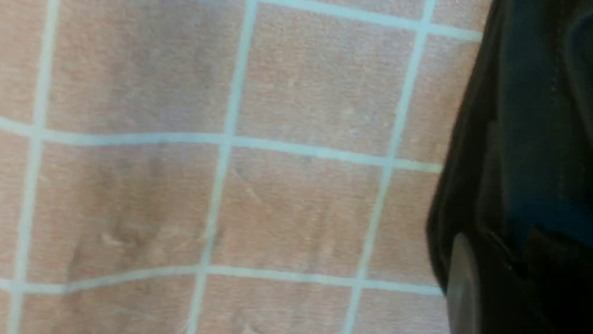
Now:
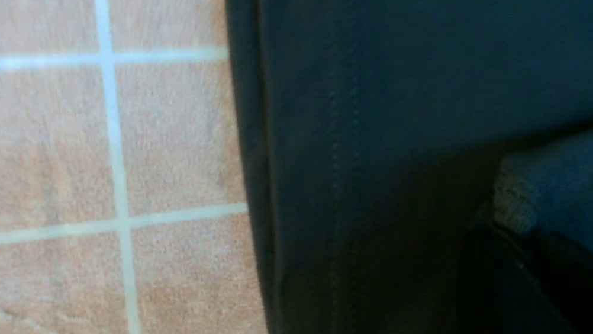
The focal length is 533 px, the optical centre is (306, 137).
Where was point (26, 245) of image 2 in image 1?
[286, 282]
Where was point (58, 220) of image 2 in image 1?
[314, 270]
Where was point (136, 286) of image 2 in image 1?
[351, 329]
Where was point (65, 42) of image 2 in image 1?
[366, 145]
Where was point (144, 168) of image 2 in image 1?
[386, 246]
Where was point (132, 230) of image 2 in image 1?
[363, 288]
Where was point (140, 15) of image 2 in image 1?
[425, 135]
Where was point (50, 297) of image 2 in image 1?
[289, 323]
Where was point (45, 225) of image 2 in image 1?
[304, 271]
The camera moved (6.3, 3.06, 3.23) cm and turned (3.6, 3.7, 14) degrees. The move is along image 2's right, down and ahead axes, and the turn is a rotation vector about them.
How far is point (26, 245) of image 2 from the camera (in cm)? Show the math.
Match in image 1: (286, 282)
Lens distortion: small
Corrected for the turn = (286, 282) rotated by (-3.6, -3.7, -14) degrees = (292, 324)
Disparity in x = 292 - 26 = 266 px
Pixels from centre = 292 - 306 = -14 px
Depth = (focal length · move right - pixels from centre · move ahead) / disparity = (533 · 6.3 - (-14) · 3.23) / 266 = (3357.9 - (-45.22)) / 266 = 3403.12 / 266 = 12.8 cm
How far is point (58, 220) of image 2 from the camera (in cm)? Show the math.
Match in image 1: (314, 270)
Lens distortion: small
Corrected for the turn = (314, 270) rotated by (-3.6, -3.7, -14) degrees = (316, 304)
Disparity in x = 316 - 58 = 258 px
Pixels from centre = 316 - 306 = 10 px
Depth = (focal length · move right - pixels from centre · move ahead) / disparity = (533 · 6.3 - 10 · 3.23) / 258 = (3357.9 - 32.3) / 258 = 3325.6 / 258 = 12.9 cm
